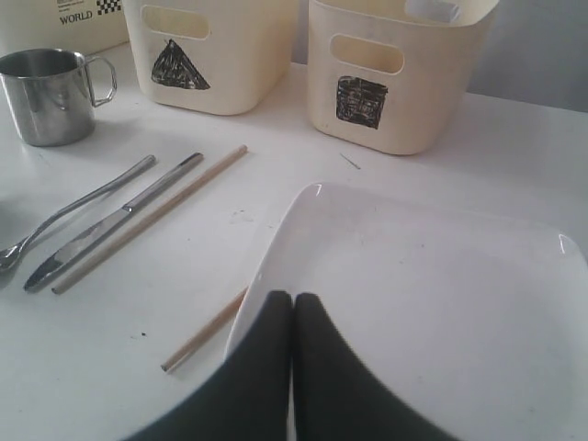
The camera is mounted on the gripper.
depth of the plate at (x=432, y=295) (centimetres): 34.8
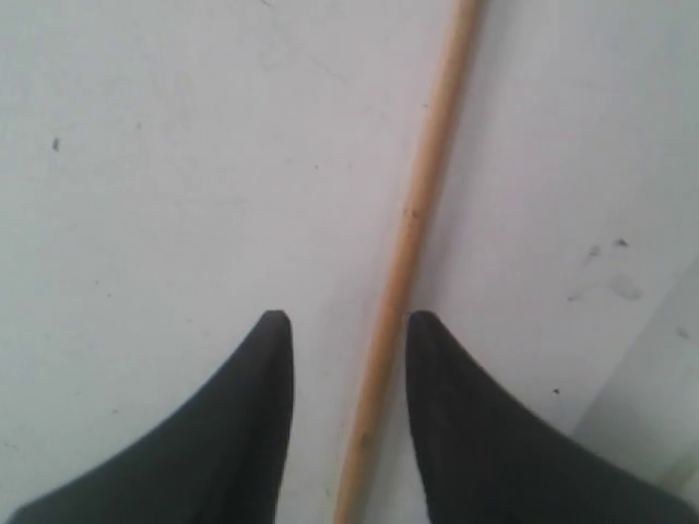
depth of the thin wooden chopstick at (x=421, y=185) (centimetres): 14.8
